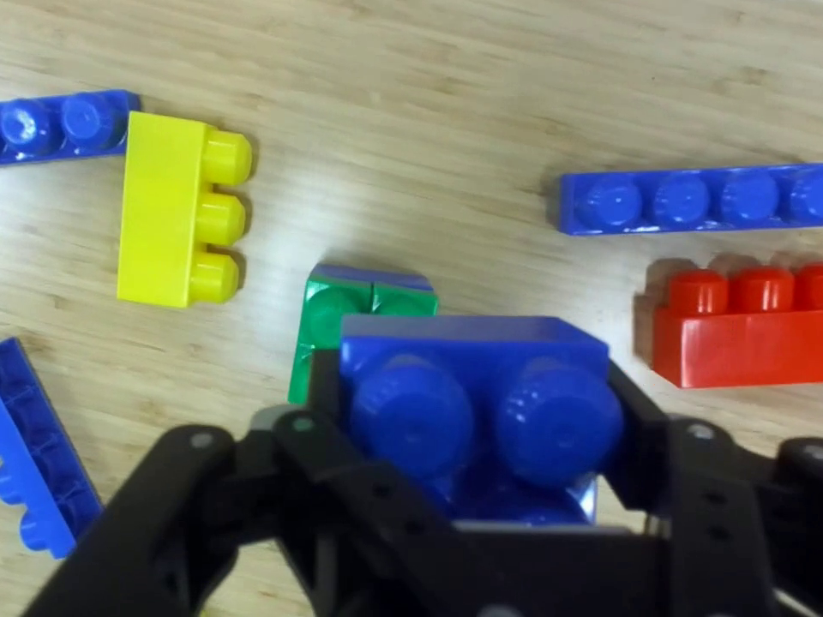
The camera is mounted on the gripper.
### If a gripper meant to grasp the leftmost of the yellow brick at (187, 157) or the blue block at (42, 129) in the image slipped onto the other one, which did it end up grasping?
The yellow brick.

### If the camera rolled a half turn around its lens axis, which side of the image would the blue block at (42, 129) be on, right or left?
Right.

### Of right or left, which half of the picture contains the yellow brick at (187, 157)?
Left.

